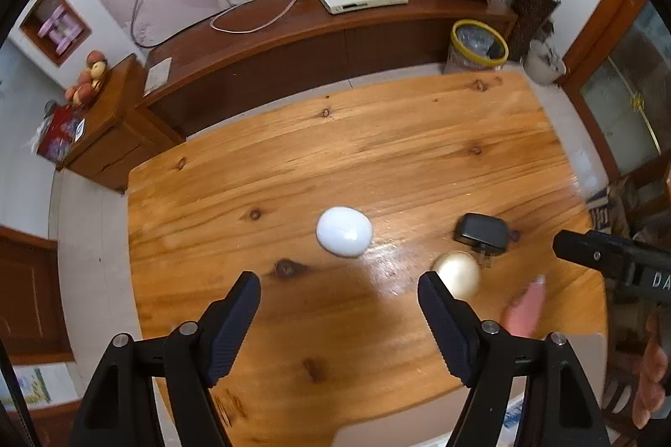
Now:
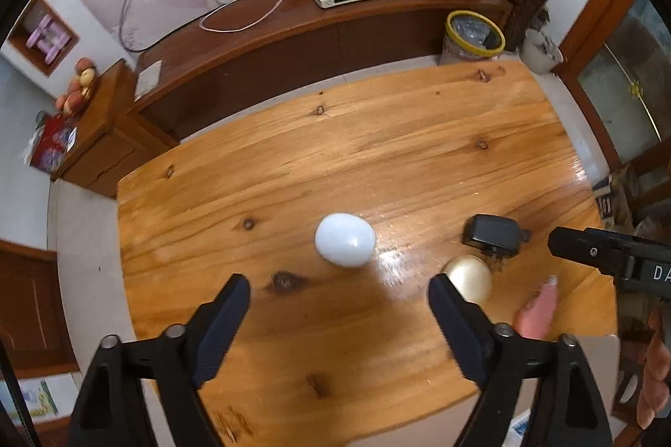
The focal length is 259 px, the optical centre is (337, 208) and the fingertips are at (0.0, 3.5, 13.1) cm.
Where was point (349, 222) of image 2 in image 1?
[348, 215]
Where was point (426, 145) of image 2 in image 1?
[424, 148]
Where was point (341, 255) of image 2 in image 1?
[340, 246]
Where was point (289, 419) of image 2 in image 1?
[284, 404]
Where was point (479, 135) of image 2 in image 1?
[474, 141]
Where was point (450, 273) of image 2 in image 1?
[440, 268]
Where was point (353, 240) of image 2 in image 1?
[352, 232]
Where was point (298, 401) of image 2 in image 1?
[294, 385]
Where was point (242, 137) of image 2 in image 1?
[251, 134]
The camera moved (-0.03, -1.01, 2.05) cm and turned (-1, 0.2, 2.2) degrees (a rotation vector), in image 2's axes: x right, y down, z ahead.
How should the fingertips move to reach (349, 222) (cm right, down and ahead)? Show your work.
Match in image 1: (348, 215)
Lens distortion: small
Corrected for the turn = (348, 215) rotated by (1, -0.2, -2.2) degrees = (347, 210)
Disparity in y = 210 - 222 = -12 px
Pixels from centre = 210 - 208 = 2 px
Depth = (focal length × move down - pixels from centre × move ahead) / disparity = (259 × (-1.01) - 2 × 2.05) / (-12) = (-261.59 - 4.1) / (-12) = -265.69 / (-12) = 22.1 cm
Right of the camera = (x - centre x) × depth / focal length = (349 - 337) × 22.1 / 259 = 1.0 cm
Down from the camera = (y - centre y) × depth / focal length = (222 - 208) × 22.1 / 259 = 1.2 cm
Offset = (right, down, depth) - fingertips = (1.0, 1.2, 22.1) - (0.0, 3.5, 13.1) = (1.0, -2.3, 9.0) cm
Between the fingers? no
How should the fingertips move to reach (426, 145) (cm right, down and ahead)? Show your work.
Match in image 1: (424, 148)
Lens distortion: small
Corrected for the turn = (424, 148) rotated by (1, -0.2, -2.2) degrees = (421, 140)
Disparity in x = 421 - 426 = -5 px, too small to triangulate
Depth ≈ 25.7 cm
Right of the camera ≈ 9.5 cm
Down from the camera ≈ -6.6 cm
Offset = (right, down, depth) - fingertips = (9.5, -6.6, 25.7) - (0.0, 3.5, 13.1) = (9.5, -10.1, 12.6) cm
Between the fingers? no
